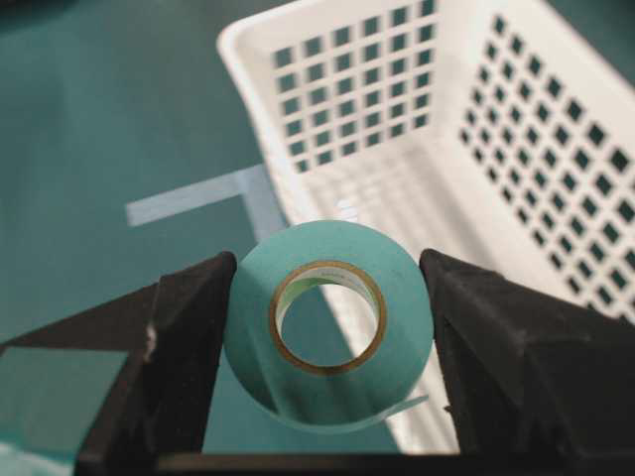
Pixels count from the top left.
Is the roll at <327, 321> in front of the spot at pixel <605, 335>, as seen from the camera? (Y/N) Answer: N.
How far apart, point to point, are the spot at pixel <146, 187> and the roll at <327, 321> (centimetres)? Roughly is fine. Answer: The distance is about 15 centimetres.
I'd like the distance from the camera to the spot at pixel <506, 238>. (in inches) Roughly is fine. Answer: I'd say 14 inches.
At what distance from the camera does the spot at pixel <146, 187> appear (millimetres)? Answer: Maybe 401 millimetres.
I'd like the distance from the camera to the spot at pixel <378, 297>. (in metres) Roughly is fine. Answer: 0.15 metres from the camera.
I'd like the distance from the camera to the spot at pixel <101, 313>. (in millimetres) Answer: 106 millimetres from the camera.
